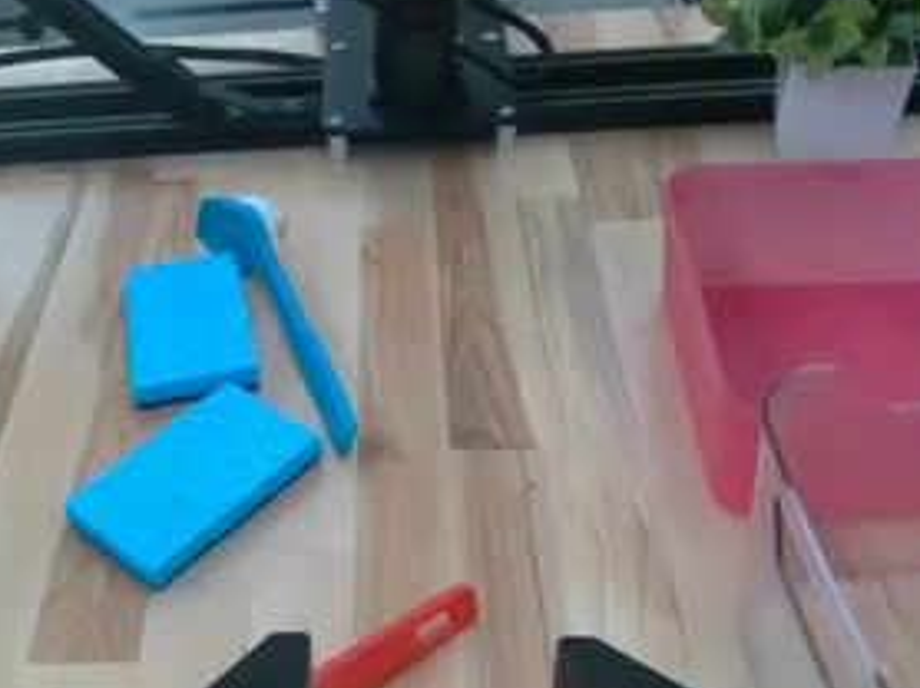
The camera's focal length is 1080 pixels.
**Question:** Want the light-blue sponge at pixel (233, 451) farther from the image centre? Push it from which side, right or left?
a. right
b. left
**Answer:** a

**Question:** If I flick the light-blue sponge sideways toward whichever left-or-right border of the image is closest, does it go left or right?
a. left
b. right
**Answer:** a

